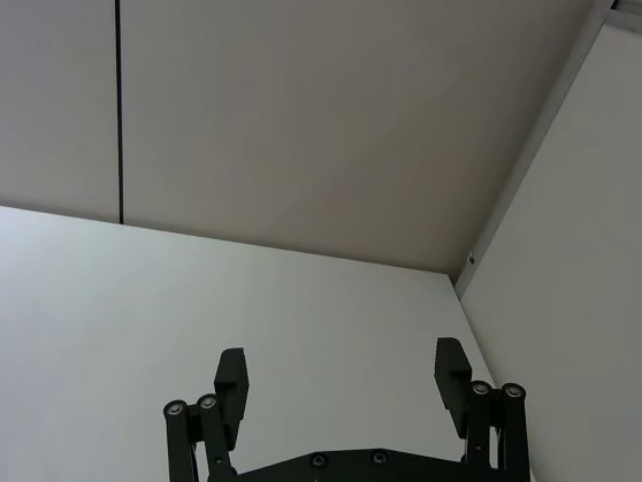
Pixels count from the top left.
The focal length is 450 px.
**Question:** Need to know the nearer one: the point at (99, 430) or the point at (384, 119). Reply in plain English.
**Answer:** The point at (99, 430) is nearer the lens.

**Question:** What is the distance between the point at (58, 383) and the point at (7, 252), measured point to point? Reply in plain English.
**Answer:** I'd say 180 mm.

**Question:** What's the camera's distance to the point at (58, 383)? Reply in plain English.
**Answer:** Roughly 360 mm.

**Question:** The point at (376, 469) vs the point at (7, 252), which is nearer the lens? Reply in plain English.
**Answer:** The point at (376, 469), I think.

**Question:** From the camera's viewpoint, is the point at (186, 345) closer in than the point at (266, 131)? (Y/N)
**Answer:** Y.

